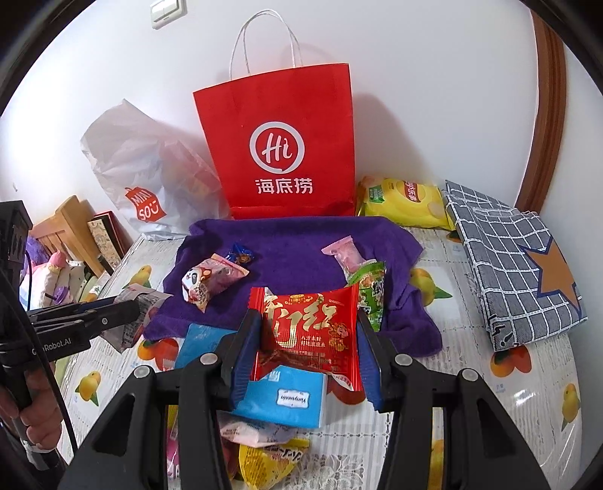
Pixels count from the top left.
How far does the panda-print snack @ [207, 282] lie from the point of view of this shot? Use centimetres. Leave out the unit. 28.8
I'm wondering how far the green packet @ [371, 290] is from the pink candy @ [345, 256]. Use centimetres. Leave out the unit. 8.6
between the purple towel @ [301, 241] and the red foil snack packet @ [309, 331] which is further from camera purple towel
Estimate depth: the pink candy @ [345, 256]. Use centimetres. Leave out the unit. 32.2
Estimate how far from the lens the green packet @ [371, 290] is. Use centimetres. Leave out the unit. 24.6
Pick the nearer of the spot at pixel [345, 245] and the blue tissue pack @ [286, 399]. blue tissue pack @ [286, 399]
